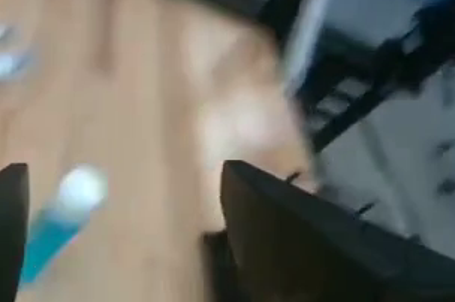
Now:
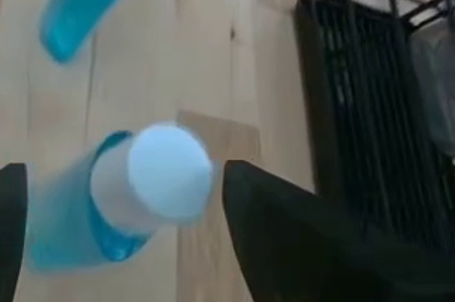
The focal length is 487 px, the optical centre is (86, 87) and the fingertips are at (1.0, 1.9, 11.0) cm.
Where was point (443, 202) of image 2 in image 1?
out of view
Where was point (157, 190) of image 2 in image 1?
out of view
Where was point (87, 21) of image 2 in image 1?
[40, 261]
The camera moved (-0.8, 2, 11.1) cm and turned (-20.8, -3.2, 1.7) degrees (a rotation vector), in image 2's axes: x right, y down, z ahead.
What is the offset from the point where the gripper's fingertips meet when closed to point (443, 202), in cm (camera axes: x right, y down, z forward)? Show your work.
Same point in image 1: out of view, so can't triangulate
Estimated depth ≈ 26.0 cm
Right of the camera ≈ 19.4 cm
Down from the camera ≈ 6.3 cm
Offset = (right, down, depth) − fingertips = (19.4, 6.3, 26.0) − (1.0, 1.9, 11.0) = (18.4, 4.4, 15.0) cm
Between the fingers? no
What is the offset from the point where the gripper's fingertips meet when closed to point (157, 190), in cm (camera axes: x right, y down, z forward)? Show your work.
Same point in image 1: out of view, so can't triangulate
Estimated depth ≈ 10.2 cm
Right of the camera = (x − centre x) × depth / focal length = (157 − 86) × 10.2 / 487 = 1.5 cm
Down from the camera = (y − centre y) × depth / focal length = (190 − 87) × 10.2 / 487 = 2.2 cm
Offset = (right, down, depth) − fingertips = (1.5, 2.2, 10.2) − (1.0, 1.9, 11.0) = (0.5, 0.3, -0.8) cm
Between the fingers? yes
